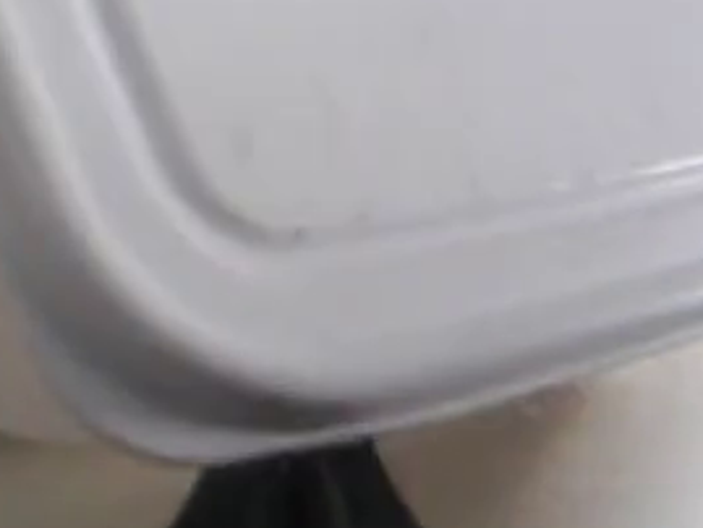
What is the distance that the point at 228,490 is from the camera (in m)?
0.102

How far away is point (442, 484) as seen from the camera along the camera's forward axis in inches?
7.52

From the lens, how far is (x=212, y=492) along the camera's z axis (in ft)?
0.334

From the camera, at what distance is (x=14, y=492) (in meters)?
0.156

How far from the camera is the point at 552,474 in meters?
0.203
